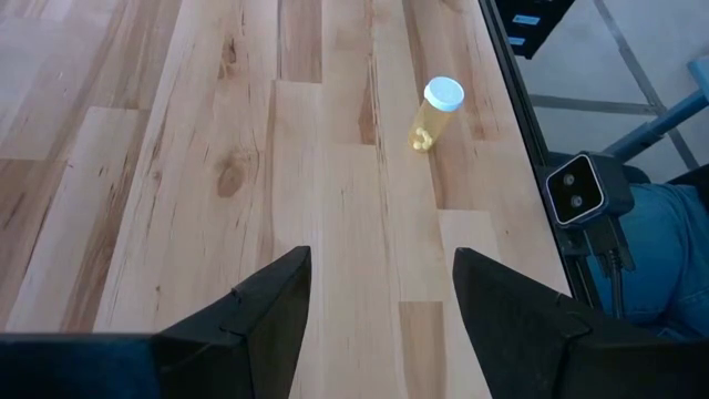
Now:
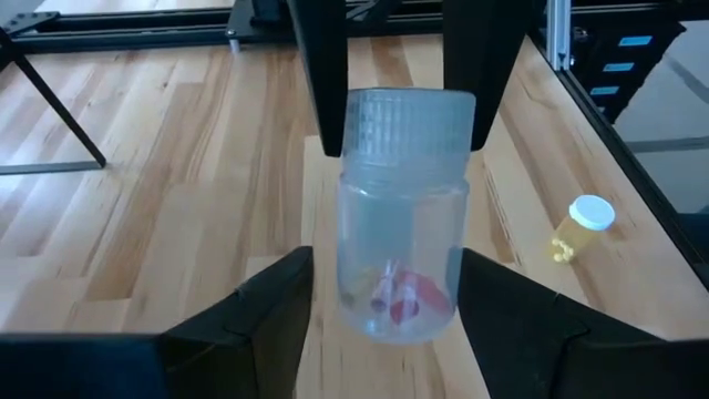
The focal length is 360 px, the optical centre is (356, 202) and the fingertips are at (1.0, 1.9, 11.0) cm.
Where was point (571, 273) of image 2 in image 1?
[426, 161]
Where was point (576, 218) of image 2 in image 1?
[429, 98]
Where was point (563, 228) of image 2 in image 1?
[422, 114]
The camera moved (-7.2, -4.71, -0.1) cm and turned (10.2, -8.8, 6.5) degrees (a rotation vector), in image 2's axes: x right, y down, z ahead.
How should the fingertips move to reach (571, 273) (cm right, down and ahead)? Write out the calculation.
Match in image 1: (426, 161)
Lens distortion: small
Corrected for the turn = (426, 161) rotated by (-10.2, 8.8, -6.5) degrees = (483, 214)
Disparity in x = 483 - 571 = -88 px
Pixels from centre = 483 - 356 = 127 px
Depth = (focal length × move right - pixels from centre × move ahead) / disparity = (360 × (-7.2) - 127 × (-0.1)) / (-88) = (-2592 - (-12.7)) / (-88) = -2579.3 / (-88) = 29.3 cm
Right of the camera = (x - centre x) × depth / focal length = (571 - 356) × 29.3 / 360 = 17.5 cm
Down from the camera = (y - centre y) × depth / focal length = (273 - 202) × 29.3 / 360 = 5.8 cm
Offset = (right, down, depth) - fingertips = (17.5, 5.8, 29.3) - (1.0, 1.9, 11.0) = (16.5, 3.9, 18.3) cm
Would the fingertips close on that exact spot? no
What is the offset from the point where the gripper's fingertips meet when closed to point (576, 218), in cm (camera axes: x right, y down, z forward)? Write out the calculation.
Match in image 1: (429, 98)
Lens distortion: small
Corrected for the turn = (429, 98) rotated by (-10.2, 8.8, -6.5) degrees = (476, 151)
Disparity in x = 476 - 576 = -100 px
Pixels from centre = 476 - 356 = 120 px
Depth = (focal length × move right - pixels from centre × move ahead) / disparity = (360 × (-7.2) - 120 × (-0.1)) / (-100) = (-2592 - (-12)) / (-100) = -2580 / (-100) = 25.8 cm
Right of the camera = (x - centre x) × depth / focal length = (576 - 356) × 25.8 / 360 = 15.8 cm
Down from the camera = (y - centre y) × depth / focal length = (218 - 202) × 25.8 / 360 = 1.1 cm
Offset = (right, down, depth) - fingertips = (15.8, 1.1, 25.8) - (1.0, 1.9, 11.0) = (14.8, -0.8, 14.8) cm
Would the fingertips close on that exact spot? no
